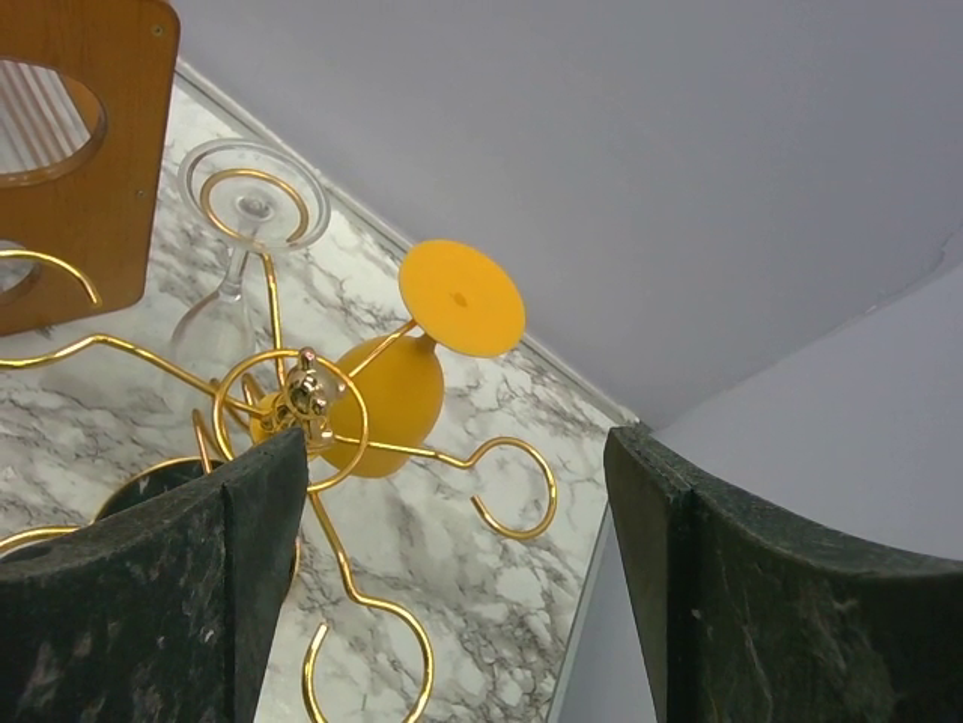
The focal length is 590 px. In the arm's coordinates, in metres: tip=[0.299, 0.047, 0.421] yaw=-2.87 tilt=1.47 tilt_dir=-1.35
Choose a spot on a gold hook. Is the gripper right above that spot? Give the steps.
Gold hook: pixel (48, 259)
Where the gripper would land: (208, 647)
Error right in the image ≈ -0.173 m
Error up in the image ≈ 0.222 m
Image right, in the arm's axes = (cos(yaw), sin(yaw)) = (cos(-2.87), sin(-2.87)) = (-0.963, -0.268)
Image up, in the arm's axes = (-sin(yaw), cos(yaw)) = (0.268, -0.963)
Move = error right × image right + error up × image up = -0.173 × (-0.963, -0.268) + 0.222 × (0.268, -0.963) = (0.226, -0.167) m
New position = tip + move = (0.299, 0.047) + (0.226, -0.167) = (0.525, -0.120) m
Distance to move = √(0.226² + (-0.167)²) = 0.281 m
Lined up (within 0.02 m)? 0.281 ≥ 0.02, so no
